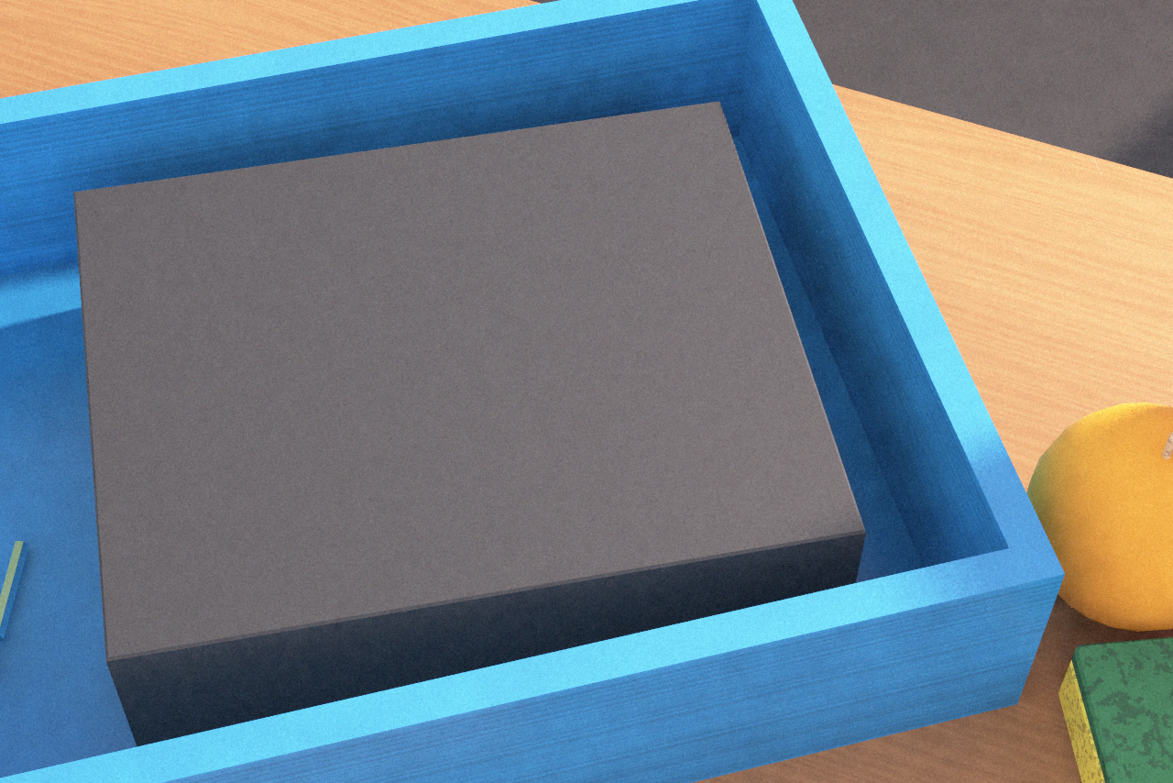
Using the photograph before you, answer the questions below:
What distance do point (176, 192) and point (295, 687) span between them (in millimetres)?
175

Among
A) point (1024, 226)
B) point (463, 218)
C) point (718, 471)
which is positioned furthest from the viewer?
point (1024, 226)

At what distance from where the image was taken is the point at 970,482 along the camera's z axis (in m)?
0.592

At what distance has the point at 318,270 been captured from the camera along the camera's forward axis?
65.0cm

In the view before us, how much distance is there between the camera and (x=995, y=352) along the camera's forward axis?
27.89 inches

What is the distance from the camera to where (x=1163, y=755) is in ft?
1.920

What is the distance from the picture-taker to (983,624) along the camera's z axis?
0.578 m

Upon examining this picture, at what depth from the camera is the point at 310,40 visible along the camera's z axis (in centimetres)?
80.0

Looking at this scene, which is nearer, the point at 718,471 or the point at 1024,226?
the point at 718,471

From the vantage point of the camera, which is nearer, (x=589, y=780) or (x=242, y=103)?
(x=589, y=780)

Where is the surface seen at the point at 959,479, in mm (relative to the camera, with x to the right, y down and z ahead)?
(110, 26, 600)

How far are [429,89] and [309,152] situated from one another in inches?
1.90

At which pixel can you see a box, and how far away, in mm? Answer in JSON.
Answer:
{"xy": [442, 413], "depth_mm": 616}

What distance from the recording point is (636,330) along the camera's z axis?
636 millimetres

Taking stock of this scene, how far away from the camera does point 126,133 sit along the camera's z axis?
68.5cm

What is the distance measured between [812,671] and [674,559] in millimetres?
50

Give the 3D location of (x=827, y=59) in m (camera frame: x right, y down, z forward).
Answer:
(0.247, -0.342, 2.103)

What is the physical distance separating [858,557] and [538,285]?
0.134 metres
